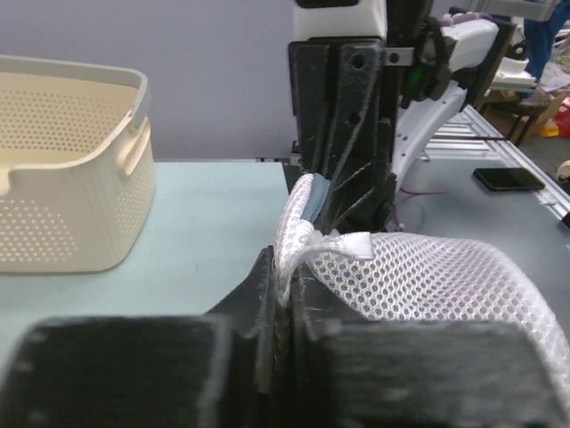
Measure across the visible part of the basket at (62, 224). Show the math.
True size ≈ 31.7 cm
Edges: (78, 63), (78, 272)
Apparent size = 272 − 63 = 209 px
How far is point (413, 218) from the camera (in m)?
0.655
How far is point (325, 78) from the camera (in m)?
0.210
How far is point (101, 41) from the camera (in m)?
0.598
